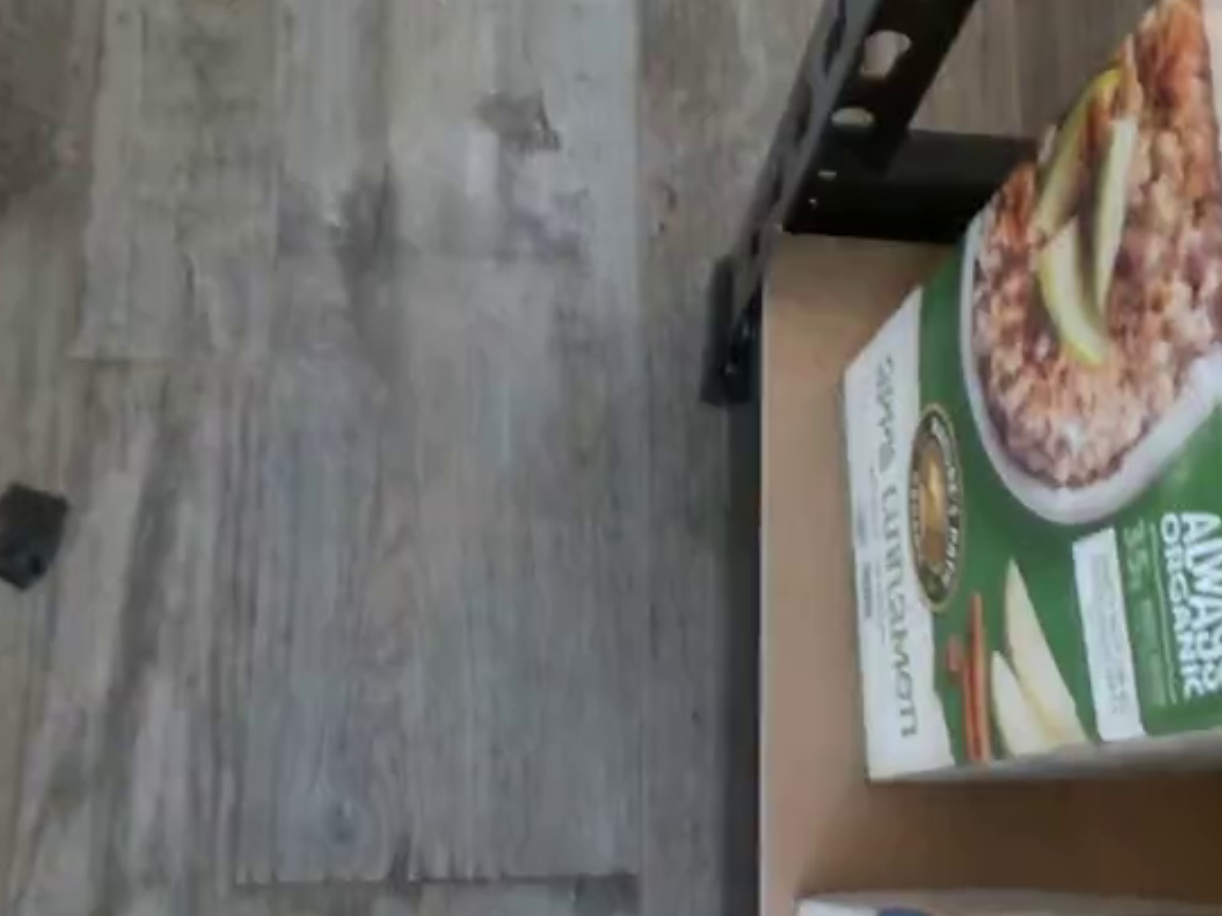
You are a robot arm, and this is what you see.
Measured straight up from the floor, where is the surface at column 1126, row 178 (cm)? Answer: About 26.1cm.
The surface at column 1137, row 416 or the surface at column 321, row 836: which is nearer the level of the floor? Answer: The surface at column 321, row 836.
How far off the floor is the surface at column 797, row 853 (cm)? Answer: About 7.7cm.
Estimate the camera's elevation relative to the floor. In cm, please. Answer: About 47.1cm.
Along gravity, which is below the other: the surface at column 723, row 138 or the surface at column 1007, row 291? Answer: The surface at column 723, row 138.
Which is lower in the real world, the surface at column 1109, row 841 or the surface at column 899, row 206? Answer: The surface at column 1109, row 841.
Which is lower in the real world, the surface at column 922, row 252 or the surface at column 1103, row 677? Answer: The surface at column 922, row 252.
